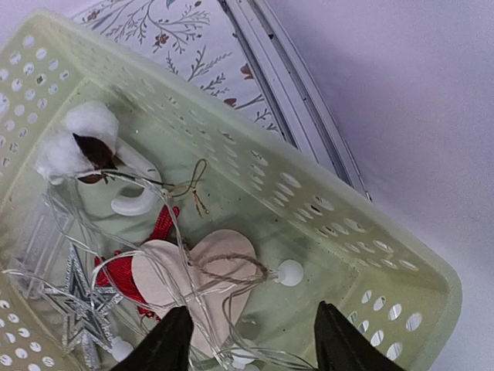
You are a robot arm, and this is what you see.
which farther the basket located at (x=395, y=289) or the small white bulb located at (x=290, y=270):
small white bulb
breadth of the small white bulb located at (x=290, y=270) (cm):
1.7
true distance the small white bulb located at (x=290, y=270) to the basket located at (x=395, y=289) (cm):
6.6
